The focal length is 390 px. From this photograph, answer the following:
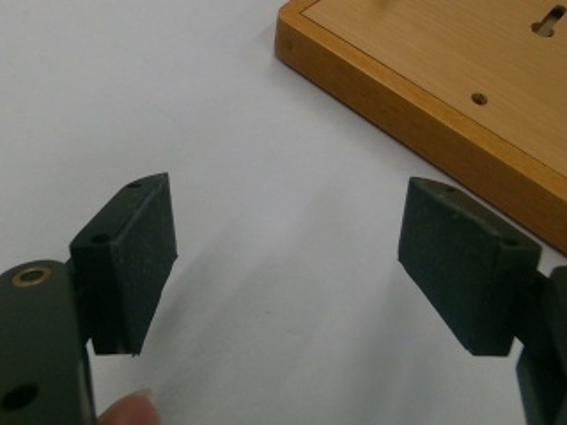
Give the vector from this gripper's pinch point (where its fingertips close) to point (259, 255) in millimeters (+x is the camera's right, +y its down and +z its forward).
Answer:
(-7, 19, 20)

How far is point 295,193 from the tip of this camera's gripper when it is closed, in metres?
0.034

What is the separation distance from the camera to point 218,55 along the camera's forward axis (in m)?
0.172

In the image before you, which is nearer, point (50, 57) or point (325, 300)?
point (325, 300)

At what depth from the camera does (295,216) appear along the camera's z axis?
13.6 cm

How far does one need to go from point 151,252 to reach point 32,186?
7.5 cm

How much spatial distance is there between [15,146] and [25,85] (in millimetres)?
32

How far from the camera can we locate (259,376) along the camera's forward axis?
109mm

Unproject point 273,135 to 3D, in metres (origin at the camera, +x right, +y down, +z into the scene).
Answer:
(-0.004, -0.031, 0.153)

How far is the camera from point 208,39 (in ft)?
0.580

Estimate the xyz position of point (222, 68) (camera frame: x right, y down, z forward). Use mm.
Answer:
(-27, -64, 169)

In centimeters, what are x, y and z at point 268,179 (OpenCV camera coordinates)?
(-0.6, -1.2, 14.3)

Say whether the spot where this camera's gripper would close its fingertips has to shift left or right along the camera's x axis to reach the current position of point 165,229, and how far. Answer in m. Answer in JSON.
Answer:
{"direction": "left", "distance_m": 0.029}

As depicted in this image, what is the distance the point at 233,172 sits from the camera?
142 millimetres

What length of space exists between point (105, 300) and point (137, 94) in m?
0.111

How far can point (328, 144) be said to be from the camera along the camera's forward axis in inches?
6.07

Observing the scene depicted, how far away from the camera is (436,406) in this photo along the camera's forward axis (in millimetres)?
111

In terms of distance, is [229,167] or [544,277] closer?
[544,277]

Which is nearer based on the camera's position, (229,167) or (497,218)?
(497,218)

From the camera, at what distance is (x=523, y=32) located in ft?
0.537

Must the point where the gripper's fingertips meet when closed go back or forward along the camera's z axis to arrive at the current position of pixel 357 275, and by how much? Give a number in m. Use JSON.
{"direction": "forward", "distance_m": 0.020}

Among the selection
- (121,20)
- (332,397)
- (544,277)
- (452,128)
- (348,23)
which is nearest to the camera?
(544,277)

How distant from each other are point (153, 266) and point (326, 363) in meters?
0.059

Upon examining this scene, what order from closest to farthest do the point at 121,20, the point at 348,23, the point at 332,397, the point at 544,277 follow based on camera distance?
the point at 544,277 → the point at 332,397 → the point at 348,23 → the point at 121,20

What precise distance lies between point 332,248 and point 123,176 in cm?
7.9

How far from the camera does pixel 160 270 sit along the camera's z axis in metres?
0.091
